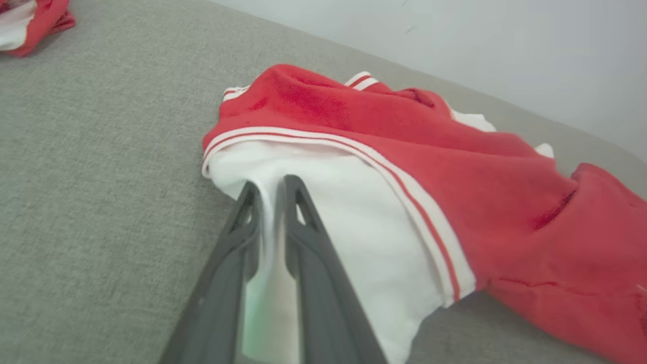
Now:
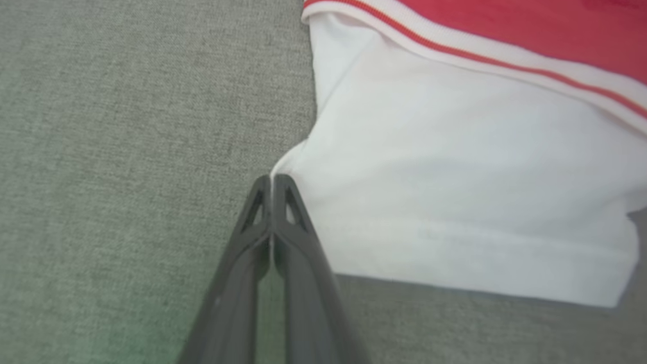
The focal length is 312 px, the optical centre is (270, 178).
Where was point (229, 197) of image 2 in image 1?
[106, 336]
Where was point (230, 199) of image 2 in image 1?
[106, 338]
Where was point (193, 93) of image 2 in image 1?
[91, 238]
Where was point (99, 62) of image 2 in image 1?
[13, 202]
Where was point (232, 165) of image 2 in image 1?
[113, 306]
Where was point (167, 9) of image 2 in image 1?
[83, 156]
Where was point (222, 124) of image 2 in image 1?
[111, 268]
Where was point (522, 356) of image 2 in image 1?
out of view
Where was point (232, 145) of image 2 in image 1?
[116, 288]
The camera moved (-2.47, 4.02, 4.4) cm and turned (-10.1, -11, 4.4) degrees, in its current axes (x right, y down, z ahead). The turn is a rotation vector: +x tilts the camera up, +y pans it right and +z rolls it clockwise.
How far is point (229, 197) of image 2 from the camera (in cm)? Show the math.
Same point in image 1: (106, 336)
Lens distortion: small
With the camera's turn undone = (106, 336) rotated by (10.1, 11, -4.4) degrees = (193, 272)
Parallax in y = 272 - 197 = 75 px
Pixels from centre = 272 - 178 = 94 px
Depth = (focal length · move down - pixels from centre · move ahead) / parallax = (312 · 4.02 - 94 · 4.4) / 75 = (1254.24 - 413.6) / 75 = 840.64 / 75 = 11.2 cm
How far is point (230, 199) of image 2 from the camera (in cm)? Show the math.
Same point in image 1: (106, 338)
Lens distortion: small
With the camera's turn undone = (106, 338) rotated by (10.1, 11, -4.4) degrees = (193, 273)
Parallax in y = 273 - 199 = 74 px
Pixels from centre = 273 - 178 = 95 px
Depth = (focal length · move down - pixels from centre · move ahead) / parallax = (312 · 4.02 - 95 · 4.4) / 74 = (1254.24 - 418) / 74 = 836.24 / 74 = 11.3 cm
